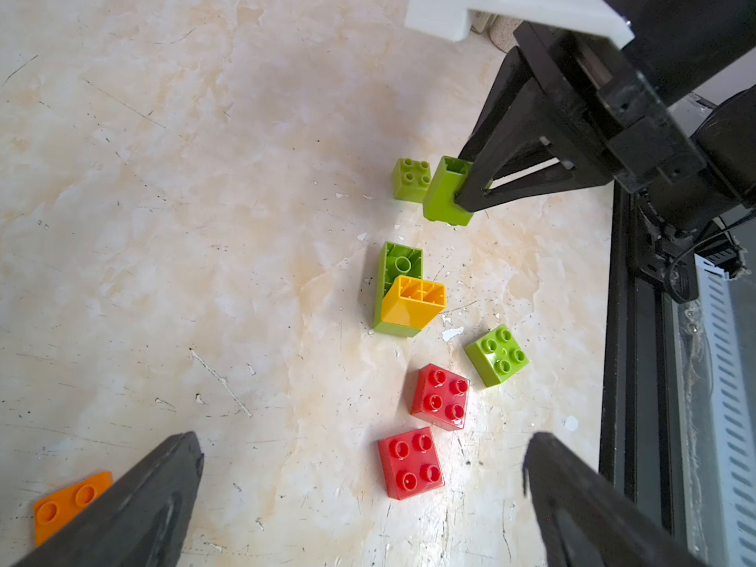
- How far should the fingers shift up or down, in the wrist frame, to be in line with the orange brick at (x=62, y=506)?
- Move 9.9 cm down.
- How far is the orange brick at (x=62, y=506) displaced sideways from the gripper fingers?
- Roughly 14.8 cm to the left.
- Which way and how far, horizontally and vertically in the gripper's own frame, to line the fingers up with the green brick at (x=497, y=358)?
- You'd move 10.5 cm to the right and 9.5 cm down.
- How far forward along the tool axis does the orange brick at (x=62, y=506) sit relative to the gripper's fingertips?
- 4.3 cm.
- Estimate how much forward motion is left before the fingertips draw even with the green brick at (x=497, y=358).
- Close to 13.8 cm.
